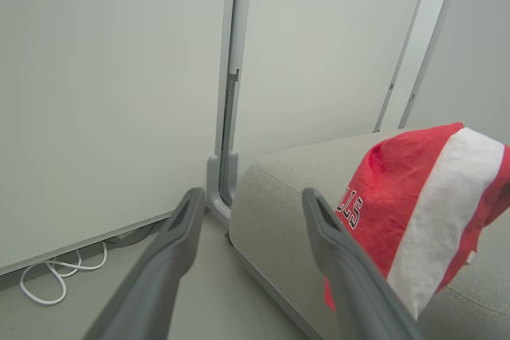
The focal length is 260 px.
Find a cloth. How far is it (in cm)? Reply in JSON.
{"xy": [431, 189], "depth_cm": 17.4}
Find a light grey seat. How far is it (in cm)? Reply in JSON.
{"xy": [482, 318], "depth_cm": 29.1}
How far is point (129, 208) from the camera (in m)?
0.69
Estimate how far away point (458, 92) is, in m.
1.16
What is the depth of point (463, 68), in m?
1.13
